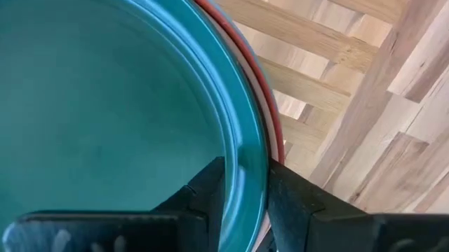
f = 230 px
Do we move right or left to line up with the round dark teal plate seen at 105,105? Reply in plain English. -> My answer: left.
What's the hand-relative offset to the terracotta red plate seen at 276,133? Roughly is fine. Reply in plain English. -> Should be 11 millimetres right, 20 millimetres up and 6 millimetres back.
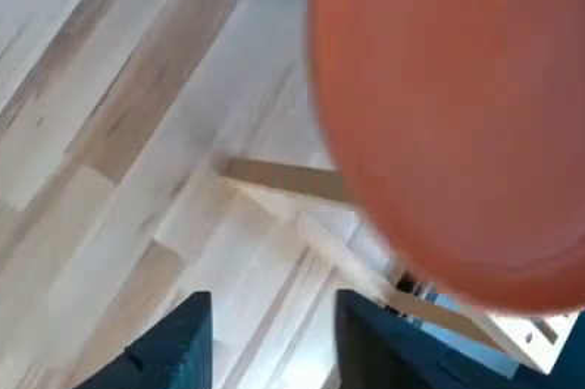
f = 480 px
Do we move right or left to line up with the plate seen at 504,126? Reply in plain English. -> My answer: right.
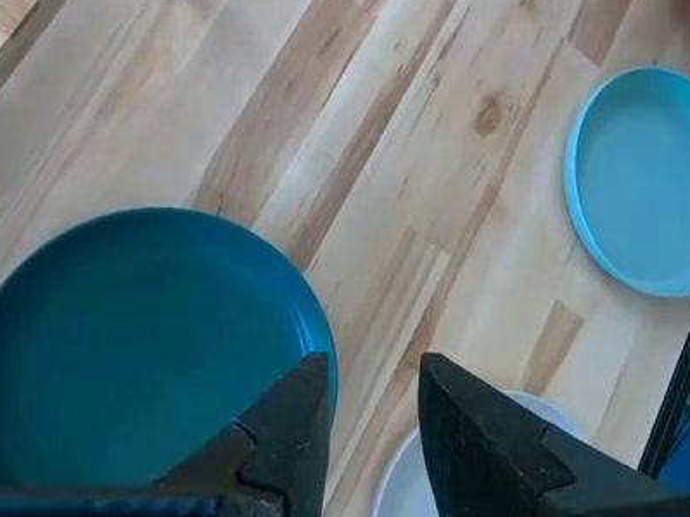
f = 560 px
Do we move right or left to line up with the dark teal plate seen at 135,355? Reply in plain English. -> My answer: left.
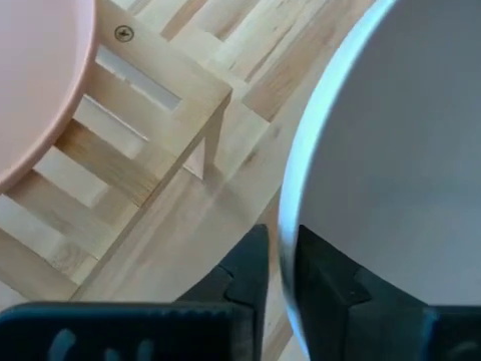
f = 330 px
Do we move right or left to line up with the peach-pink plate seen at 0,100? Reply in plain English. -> My answer: left.
